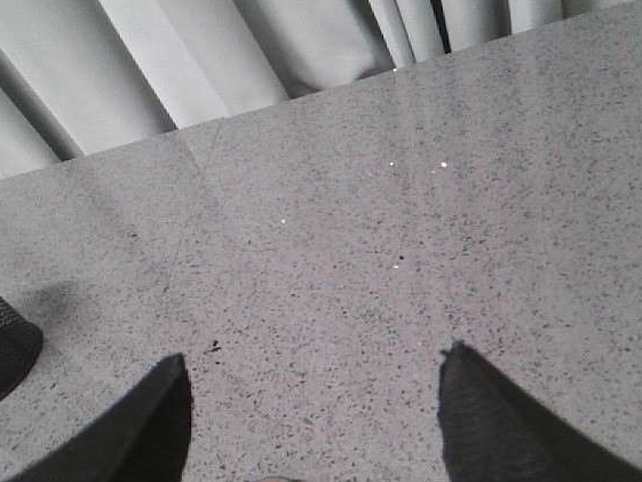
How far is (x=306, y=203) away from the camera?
0.446m

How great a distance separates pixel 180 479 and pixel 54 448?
0.307 meters

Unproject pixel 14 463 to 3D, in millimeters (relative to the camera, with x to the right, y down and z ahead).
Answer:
(-191, 138, 352)

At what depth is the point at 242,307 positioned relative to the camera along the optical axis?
385mm

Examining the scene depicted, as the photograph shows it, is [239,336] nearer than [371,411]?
No

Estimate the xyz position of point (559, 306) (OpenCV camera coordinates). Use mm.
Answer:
(127, 35, 306)

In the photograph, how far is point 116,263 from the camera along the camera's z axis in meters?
0.471

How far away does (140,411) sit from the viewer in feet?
0.284

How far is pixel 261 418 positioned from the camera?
0.316 meters

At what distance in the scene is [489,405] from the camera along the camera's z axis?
87 mm

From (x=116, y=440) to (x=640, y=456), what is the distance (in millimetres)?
239

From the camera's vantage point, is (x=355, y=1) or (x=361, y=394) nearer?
(x=361, y=394)

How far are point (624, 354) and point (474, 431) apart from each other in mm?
225

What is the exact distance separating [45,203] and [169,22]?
0.233 meters

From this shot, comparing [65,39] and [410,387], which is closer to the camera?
[410,387]

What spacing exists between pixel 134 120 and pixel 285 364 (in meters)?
0.393

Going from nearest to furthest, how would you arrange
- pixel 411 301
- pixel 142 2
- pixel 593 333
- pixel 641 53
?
pixel 593 333 → pixel 411 301 → pixel 641 53 → pixel 142 2

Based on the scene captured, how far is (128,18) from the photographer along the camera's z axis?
1.740 ft

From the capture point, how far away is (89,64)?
1.865 feet

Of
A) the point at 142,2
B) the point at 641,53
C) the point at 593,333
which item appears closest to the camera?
the point at 593,333

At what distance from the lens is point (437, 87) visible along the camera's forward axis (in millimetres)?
502

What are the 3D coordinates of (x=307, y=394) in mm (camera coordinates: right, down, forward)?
(-8, 86, 318)

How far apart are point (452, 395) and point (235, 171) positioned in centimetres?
43.7
